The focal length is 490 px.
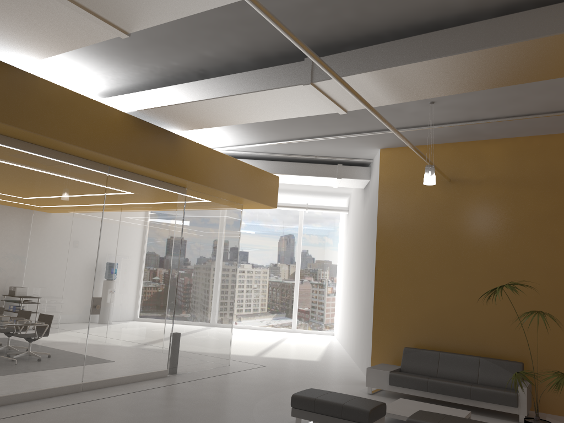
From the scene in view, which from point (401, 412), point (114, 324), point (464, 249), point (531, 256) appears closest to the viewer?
point (401, 412)

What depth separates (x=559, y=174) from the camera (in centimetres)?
804

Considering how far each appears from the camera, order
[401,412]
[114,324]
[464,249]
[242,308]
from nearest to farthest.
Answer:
[401,412], [114,324], [464,249], [242,308]

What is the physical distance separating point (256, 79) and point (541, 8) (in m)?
3.11

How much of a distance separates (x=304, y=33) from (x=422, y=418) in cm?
437

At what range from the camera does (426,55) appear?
4931mm

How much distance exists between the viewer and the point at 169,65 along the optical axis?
259 inches

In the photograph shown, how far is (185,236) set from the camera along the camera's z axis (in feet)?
28.8

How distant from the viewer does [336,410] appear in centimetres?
555

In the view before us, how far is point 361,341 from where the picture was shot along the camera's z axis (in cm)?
1063

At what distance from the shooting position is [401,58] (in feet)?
16.6

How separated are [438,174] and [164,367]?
5992mm

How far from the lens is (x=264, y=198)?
1008cm

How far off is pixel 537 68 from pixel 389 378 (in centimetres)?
514

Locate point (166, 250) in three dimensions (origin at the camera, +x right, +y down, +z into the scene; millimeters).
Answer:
(-1982, 667, 8391)

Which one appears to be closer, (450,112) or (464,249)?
(450,112)

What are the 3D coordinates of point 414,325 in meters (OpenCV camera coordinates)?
(2.41, 2.08, 8.87)

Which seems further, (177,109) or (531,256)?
(531,256)

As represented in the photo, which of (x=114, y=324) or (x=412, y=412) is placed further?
(x=114, y=324)

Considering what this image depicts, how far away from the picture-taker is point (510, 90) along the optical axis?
6.59 m

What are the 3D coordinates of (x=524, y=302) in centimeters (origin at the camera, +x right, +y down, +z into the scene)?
(398, 149, 801)

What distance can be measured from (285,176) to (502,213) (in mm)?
4661

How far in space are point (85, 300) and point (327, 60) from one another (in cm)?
472
